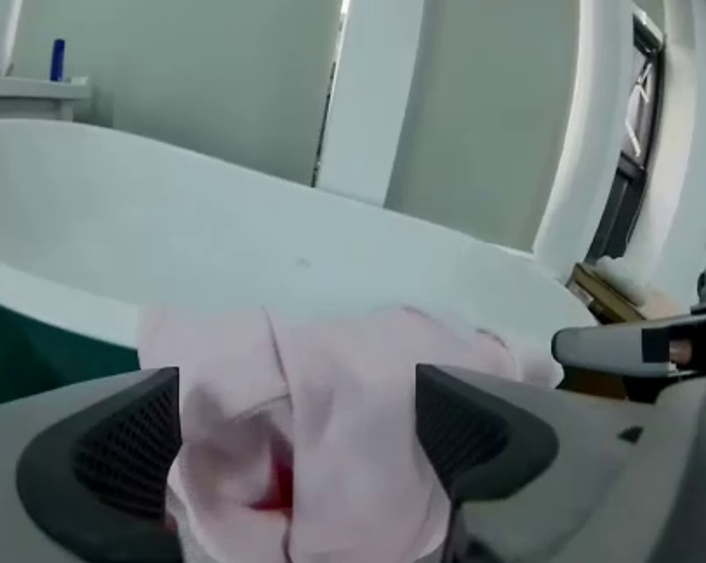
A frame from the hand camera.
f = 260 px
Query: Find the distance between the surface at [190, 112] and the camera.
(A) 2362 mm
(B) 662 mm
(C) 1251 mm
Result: B
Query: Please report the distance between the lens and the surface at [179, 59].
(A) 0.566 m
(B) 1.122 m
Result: A
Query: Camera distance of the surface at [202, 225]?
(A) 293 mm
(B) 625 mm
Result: B
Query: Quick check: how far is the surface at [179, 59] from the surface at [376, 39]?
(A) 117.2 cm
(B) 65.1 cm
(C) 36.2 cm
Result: B
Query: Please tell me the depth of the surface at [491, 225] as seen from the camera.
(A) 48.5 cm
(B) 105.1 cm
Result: B
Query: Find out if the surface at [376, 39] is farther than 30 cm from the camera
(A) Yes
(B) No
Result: A
